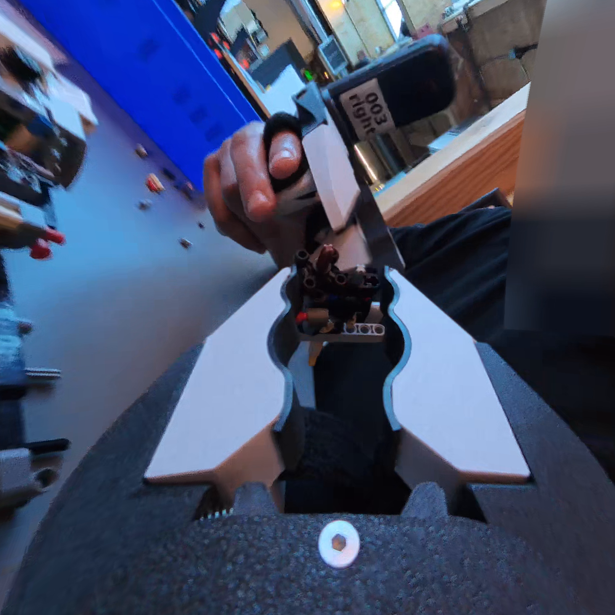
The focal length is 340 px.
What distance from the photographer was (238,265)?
0.414 metres

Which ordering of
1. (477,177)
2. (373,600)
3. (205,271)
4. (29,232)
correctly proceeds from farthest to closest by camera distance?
(477,177)
(205,271)
(29,232)
(373,600)

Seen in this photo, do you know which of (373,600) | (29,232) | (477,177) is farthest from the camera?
(477,177)

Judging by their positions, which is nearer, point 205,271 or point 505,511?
point 505,511

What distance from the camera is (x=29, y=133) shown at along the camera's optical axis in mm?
160

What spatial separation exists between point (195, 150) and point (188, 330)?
265mm

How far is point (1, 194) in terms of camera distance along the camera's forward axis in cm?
14.0

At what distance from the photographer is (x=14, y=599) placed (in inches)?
2.05

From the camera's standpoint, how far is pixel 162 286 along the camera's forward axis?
27.0cm

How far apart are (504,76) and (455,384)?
5513mm

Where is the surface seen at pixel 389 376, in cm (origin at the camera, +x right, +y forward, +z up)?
(2.1, 8.3, -1.7)

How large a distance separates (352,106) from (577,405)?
0.927ft

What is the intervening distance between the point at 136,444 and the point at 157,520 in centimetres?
1.8

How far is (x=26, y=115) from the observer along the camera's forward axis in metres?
0.158

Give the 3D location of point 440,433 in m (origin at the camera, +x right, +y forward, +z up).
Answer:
(0.028, 0.067, -0.026)

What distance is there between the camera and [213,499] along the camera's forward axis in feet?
0.206

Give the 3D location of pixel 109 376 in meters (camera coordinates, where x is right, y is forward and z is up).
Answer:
(-0.101, 0.188, -0.036)

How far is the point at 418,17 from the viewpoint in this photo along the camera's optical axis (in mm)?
4158

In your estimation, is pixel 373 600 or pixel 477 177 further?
pixel 477 177

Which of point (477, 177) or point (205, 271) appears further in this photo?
point (477, 177)

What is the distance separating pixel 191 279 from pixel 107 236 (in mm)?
74

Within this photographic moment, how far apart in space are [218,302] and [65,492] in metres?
0.263

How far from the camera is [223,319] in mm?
312
